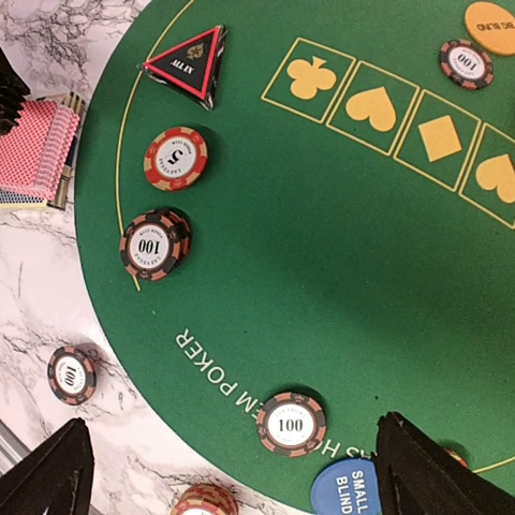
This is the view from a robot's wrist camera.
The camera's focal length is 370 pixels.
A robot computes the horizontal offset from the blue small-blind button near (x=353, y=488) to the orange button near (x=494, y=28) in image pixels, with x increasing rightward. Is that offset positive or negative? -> positive
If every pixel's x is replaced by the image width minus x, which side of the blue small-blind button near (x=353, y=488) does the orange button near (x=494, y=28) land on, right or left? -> left
